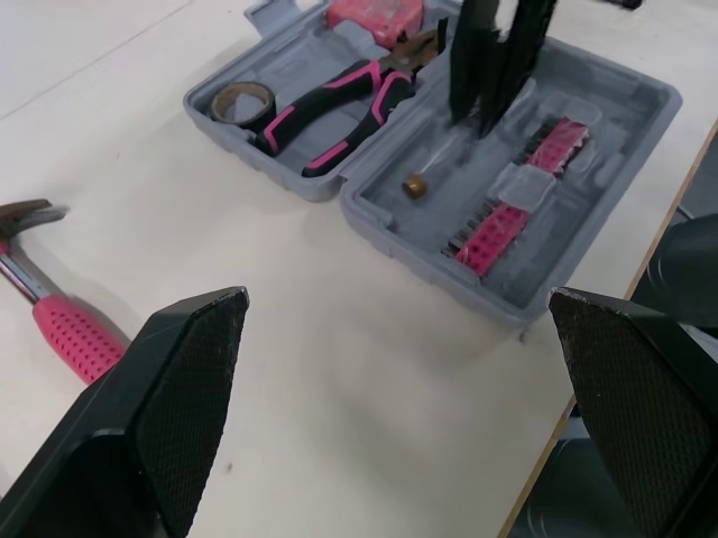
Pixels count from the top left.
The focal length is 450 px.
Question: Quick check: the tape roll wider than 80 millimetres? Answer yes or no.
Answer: No

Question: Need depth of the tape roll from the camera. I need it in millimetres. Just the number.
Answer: 287

